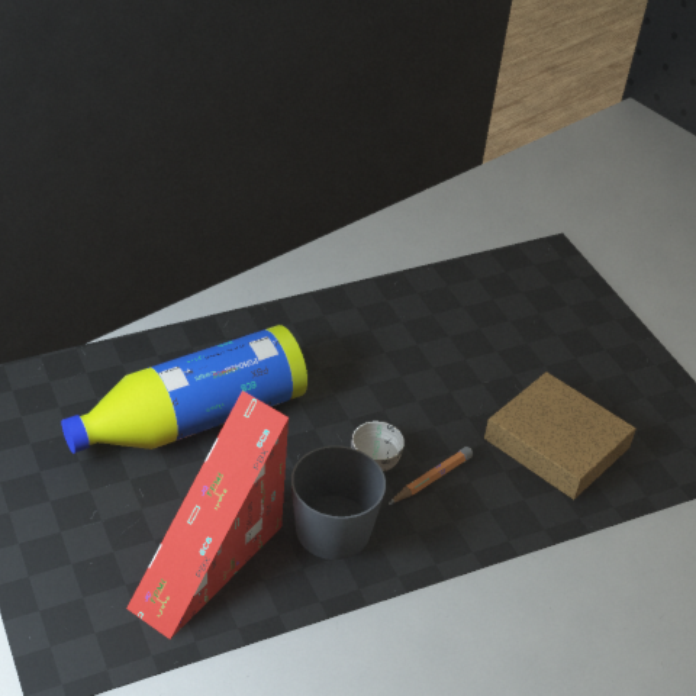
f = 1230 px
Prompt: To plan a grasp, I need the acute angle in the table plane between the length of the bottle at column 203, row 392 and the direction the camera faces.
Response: Around 56°

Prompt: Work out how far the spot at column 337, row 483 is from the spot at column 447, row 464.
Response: Around 0.11 m

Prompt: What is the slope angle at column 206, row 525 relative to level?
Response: Around 44°

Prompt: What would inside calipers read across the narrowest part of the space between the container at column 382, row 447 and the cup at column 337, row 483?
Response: Around 0.04 m

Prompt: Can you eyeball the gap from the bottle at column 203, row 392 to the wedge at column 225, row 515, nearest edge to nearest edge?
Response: Around 0.07 m

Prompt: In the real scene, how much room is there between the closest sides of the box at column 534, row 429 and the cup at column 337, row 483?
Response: Around 0.14 m

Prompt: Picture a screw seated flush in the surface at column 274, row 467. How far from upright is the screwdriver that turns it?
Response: Around 90°

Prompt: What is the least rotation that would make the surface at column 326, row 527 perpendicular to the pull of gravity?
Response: Around 84°

